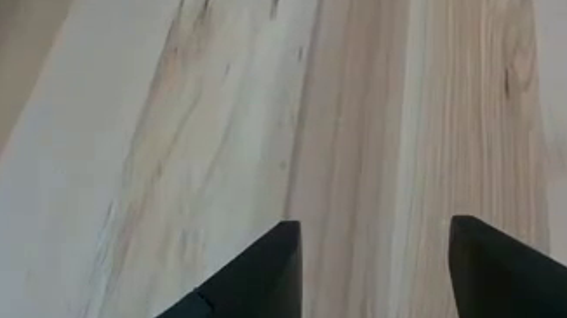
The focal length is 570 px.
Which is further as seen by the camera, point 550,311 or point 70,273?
point 70,273

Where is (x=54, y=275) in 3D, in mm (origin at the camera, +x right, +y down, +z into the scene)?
(-67, 34, 172)

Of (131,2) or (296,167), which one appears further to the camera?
(131,2)

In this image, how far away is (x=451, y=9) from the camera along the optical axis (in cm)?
19.9

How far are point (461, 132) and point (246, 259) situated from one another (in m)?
0.110

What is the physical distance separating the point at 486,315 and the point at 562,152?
101mm

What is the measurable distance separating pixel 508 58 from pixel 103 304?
150 millimetres

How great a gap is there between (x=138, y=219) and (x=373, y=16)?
10.7cm

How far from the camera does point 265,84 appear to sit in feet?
0.638

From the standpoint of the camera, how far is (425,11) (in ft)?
0.657

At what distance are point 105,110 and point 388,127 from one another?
0.097 meters

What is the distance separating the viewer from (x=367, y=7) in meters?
0.204

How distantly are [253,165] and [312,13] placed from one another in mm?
66

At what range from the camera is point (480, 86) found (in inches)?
7.16

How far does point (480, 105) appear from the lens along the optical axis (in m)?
0.178

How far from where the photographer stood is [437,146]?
0.570ft

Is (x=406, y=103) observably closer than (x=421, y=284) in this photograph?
No

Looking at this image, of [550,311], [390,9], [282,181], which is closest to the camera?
[550,311]

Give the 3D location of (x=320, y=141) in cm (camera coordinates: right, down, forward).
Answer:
(1.2, -0.6, 18.0)

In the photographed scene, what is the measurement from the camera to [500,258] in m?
0.083

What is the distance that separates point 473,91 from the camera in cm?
18.1

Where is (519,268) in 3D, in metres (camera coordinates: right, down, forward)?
(0.034, 0.016, 0.079)

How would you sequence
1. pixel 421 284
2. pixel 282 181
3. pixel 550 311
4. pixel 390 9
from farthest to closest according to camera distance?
pixel 390 9 → pixel 282 181 → pixel 421 284 → pixel 550 311
